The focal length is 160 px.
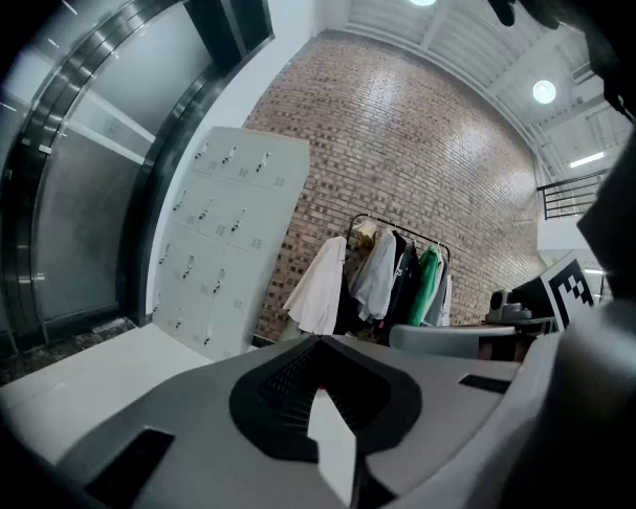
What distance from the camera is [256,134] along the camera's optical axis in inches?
40.04

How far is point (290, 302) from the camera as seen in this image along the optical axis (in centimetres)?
121.5

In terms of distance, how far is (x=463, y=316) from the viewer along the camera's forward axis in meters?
1.553

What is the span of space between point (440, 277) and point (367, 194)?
1.024 meters

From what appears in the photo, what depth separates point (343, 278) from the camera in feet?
4.077

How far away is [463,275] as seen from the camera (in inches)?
61.07

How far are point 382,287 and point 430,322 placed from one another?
0.589 metres

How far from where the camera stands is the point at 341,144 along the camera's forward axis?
1480 millimetres

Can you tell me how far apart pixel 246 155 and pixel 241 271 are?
86.3 cm

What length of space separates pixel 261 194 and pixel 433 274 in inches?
55.79

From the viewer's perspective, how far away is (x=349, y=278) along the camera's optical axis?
58.30 inches

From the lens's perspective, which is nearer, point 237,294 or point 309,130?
point 237,294

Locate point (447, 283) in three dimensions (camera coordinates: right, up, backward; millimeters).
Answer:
(1244, -279, -1242)

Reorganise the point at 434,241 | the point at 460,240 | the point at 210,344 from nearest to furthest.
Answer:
1. the point at 210,344
2. the point at 434,241
3. the point at 460,240

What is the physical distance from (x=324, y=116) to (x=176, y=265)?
2108mm

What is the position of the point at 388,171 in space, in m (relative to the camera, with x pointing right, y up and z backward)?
(0.758, 0.906, -1.504)

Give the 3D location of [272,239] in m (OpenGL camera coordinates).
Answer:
(-0.319, 0.108, -1.090)

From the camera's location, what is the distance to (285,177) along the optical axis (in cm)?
102.8

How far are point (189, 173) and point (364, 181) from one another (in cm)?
160.5

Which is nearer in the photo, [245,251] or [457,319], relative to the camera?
[245,251]

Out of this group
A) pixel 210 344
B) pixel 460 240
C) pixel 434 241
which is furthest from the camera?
pixel 460 240

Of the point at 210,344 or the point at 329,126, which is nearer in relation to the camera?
the point at 210,344

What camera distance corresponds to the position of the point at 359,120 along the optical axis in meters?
1.492
